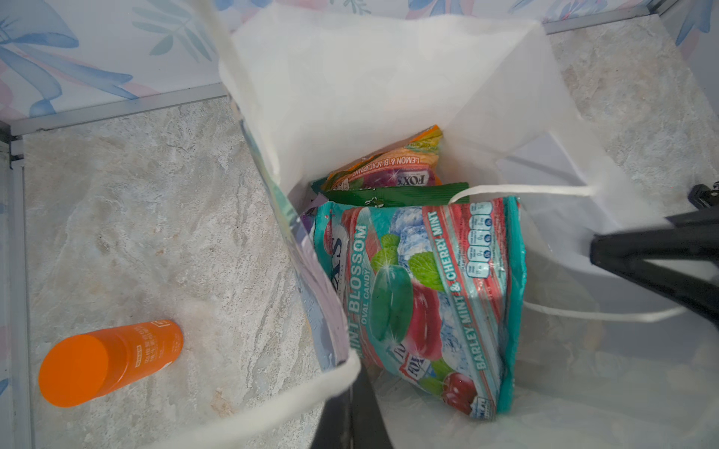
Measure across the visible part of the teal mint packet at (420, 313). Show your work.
Physical size ~ 10.9 cm
Edges: (418, 206), (423, 388)
Apparent size = sqrt((423 - 418)**2 + (388 - 206)**2) = 182 px
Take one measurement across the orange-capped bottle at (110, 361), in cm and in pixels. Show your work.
Physical size ~ 5.3 cm
Edges: (99, 330), (121, 388)
Apparent size = sqrt((121 - 99)**2 + (388 - 330)**2) = 62 px
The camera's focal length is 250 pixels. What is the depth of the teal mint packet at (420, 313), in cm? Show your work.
Depth = focal length * physical size / apparent size = 250 * 10.9 / 182 = 15.0 cm
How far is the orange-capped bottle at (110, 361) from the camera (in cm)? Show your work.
Depth = focal length * physical size / apparent size = 250 * 5.3 / 62 = 21.4 cm
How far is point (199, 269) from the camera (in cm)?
32.7
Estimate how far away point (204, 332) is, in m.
0.31
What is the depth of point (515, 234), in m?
0.14
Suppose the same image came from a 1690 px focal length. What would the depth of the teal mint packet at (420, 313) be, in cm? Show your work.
Depth = focal length * physical size / apparent size = 1690 * 10.9 / 182 = 101.2 cm
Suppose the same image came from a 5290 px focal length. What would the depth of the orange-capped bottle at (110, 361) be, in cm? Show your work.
Depth = focal length * physical size / apparent size = 5290 * 5.3 / 62 = 452.2 cm
